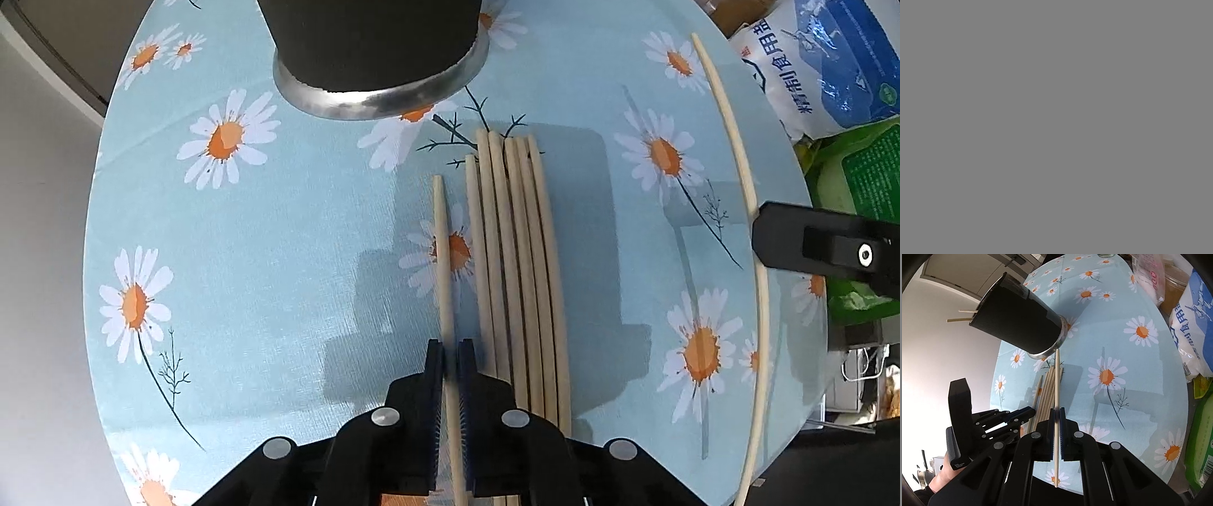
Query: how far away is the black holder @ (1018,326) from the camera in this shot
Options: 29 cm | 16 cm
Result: 16 cm
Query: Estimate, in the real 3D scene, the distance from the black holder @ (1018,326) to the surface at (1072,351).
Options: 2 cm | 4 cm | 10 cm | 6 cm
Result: 10 cm
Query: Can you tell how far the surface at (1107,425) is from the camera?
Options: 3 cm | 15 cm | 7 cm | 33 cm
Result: 15 cm
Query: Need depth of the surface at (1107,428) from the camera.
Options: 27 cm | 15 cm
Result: 15 cm
